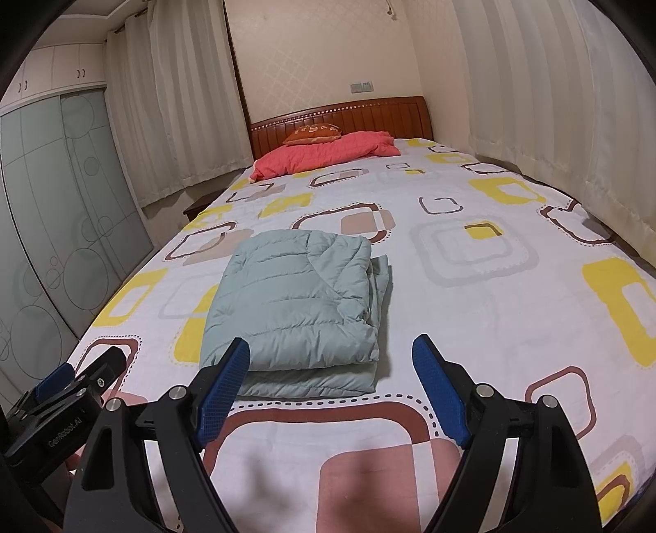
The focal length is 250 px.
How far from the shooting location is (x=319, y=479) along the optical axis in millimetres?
179

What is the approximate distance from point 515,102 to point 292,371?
1062 mm

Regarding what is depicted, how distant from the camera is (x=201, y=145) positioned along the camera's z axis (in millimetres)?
1615

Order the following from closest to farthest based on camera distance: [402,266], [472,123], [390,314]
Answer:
1. [390,314]
2. [402,266]
3. [472,123]

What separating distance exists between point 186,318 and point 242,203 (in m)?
0.730

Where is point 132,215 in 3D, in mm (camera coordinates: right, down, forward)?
(-1965, -592, 1856)

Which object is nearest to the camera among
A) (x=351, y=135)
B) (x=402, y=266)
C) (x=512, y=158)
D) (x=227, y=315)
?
(x=227, y=315)

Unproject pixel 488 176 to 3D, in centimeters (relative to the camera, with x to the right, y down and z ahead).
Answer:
(58.5, -37.3, 76.0)

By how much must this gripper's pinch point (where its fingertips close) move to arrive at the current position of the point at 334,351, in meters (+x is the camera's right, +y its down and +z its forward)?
(0.001, 0.037, 0.108)

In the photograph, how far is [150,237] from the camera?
83.07 inches

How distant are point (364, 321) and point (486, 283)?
0.232 m

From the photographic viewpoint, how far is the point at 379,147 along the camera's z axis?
4.135 feet

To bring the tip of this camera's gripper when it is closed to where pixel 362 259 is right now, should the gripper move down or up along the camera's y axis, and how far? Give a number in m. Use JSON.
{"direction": "up", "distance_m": 0.060}

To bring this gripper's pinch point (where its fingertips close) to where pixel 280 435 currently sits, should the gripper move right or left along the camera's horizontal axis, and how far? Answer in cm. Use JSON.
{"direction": "left", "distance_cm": 5.6}

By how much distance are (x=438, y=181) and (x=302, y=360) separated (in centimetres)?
78.9

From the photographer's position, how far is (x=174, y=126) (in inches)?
56.43

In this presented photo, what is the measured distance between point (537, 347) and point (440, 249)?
0.871 ft

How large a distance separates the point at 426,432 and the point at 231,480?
0.668ft

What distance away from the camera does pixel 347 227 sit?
1.971 feet

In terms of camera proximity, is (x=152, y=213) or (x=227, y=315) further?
(x=152, y=213)

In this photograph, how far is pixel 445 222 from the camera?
0.534 metres

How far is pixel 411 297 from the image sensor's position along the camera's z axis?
0.365m

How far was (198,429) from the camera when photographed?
0.062 meters

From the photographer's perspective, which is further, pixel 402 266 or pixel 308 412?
pixel 402 266

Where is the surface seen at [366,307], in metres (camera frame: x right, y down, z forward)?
(0.039, 0.036, 0.287)

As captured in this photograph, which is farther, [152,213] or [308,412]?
[152,213]

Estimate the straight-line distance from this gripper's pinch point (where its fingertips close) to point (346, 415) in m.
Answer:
0.154
